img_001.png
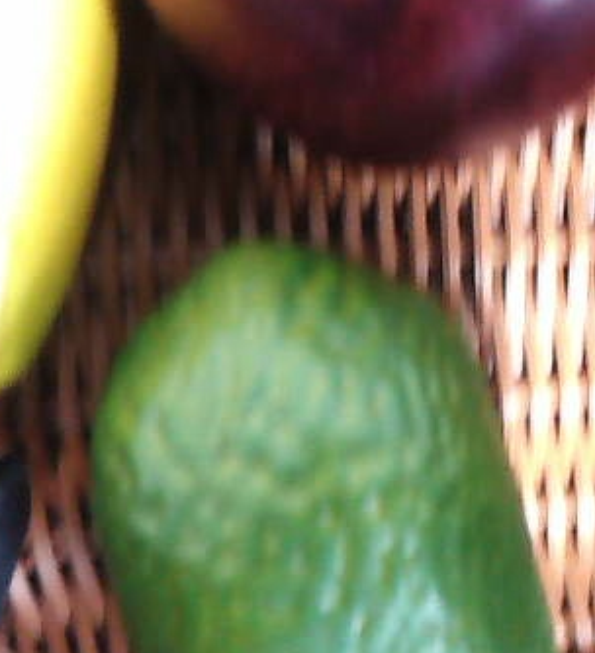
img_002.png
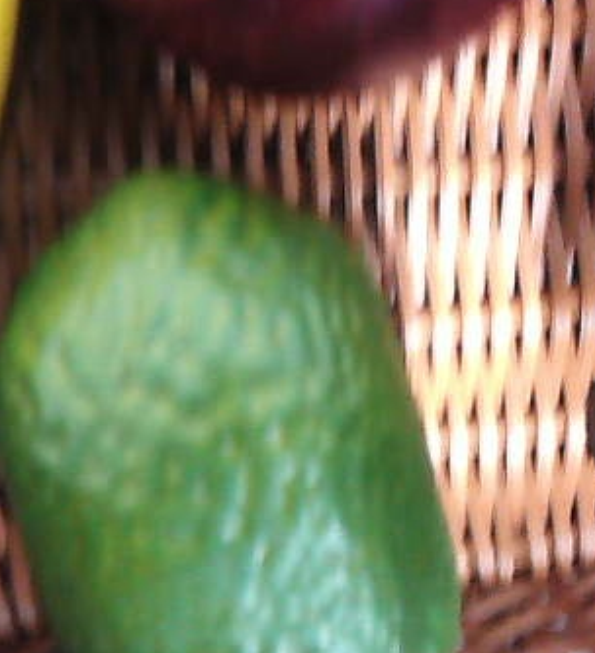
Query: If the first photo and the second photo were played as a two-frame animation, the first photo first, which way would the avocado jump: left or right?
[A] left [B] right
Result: [A] left
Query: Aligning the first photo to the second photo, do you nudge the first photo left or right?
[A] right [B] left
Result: [B] left
